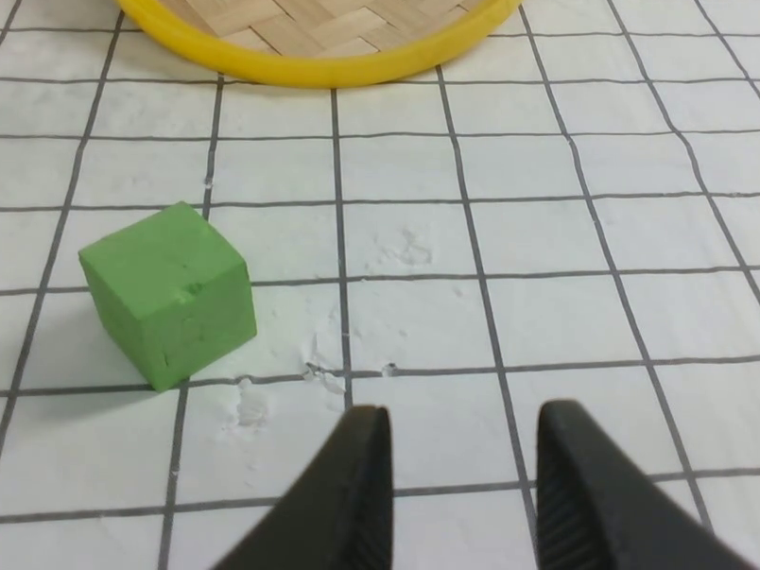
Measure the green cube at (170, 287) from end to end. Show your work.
Real span: about 4.6 cm
Endpoints: (134, 224), (213, 361)
Span in pixels = sqrt((213 - 134)^2 + (361 - 224)^2) = 158 px
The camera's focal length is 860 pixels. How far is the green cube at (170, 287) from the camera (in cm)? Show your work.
Depth = focal length * real span / span in pixels = 860 * 4.6 / 158 = 25.0 cm
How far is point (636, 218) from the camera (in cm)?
31.4
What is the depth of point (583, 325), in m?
0.275
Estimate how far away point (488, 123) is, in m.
0.351
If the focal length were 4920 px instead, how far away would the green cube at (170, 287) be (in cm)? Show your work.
Depth = focal length * real span / span in pixels = 4920 * 4.6 / 158 = 143.2 cm
